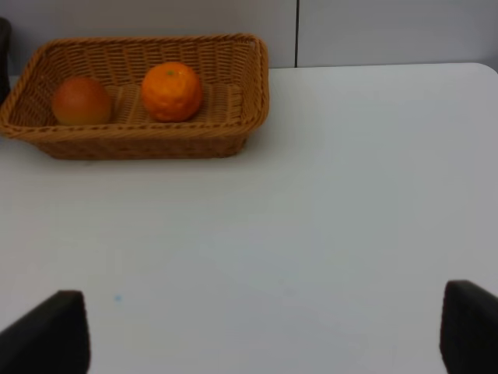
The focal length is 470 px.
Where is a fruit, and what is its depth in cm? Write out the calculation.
Position in the image: (172, 89)
Opposite edges: (142, 91), (201, 91)
Span in pixels = 201 - 142 = 59 px
True span ≈ 7.0 cm
Depth = focal length · true span / span in pixels = 470 · 7.0 / 59 = 55.8 cm
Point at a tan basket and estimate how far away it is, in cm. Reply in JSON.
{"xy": [230, 62], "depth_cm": 62.8}
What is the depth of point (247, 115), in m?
0.558
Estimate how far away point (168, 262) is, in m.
0.453
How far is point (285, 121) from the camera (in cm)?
59.1
